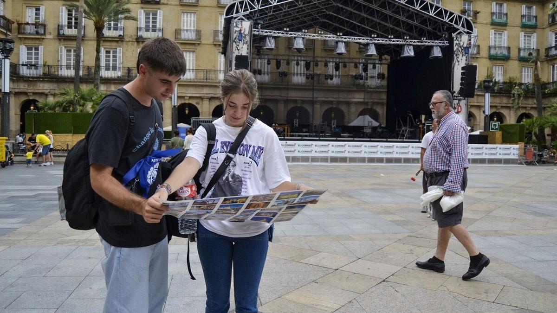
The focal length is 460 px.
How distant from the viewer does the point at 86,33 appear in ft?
119

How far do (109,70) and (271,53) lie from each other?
1276cm

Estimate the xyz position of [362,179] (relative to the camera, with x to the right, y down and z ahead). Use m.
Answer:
(2.60, 0.72, 14.30)

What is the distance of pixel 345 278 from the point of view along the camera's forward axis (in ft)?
14.7

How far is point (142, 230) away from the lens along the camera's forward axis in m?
2.17

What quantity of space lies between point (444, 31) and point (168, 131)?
17912 mm

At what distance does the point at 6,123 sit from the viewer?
733 inches

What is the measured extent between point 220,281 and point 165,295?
0.30 meters

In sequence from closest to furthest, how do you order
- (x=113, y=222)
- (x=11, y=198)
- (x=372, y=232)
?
(x=113, y=222) < (x=372, y=232) < (x=11, y=198)

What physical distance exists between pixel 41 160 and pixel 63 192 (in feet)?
72.7

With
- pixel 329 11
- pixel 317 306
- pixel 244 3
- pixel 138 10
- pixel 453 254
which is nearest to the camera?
pixel 317 306

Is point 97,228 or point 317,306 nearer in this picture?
point 97,228

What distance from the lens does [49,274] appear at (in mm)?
4508

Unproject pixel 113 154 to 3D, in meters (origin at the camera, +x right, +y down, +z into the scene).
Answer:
(-0.71, -0.01, 1.99)

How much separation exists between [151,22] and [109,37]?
3.46 metres

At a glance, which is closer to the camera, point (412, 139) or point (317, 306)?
point (317, 306)

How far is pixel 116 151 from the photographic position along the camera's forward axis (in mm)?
2010

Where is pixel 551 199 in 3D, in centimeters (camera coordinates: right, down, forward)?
(621, 97, 1055)

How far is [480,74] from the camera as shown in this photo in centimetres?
4031

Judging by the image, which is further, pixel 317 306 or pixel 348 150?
pixel 348 150

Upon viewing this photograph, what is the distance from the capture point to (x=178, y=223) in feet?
7.98

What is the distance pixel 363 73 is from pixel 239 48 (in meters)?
18.0

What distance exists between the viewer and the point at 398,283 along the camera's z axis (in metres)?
4.39
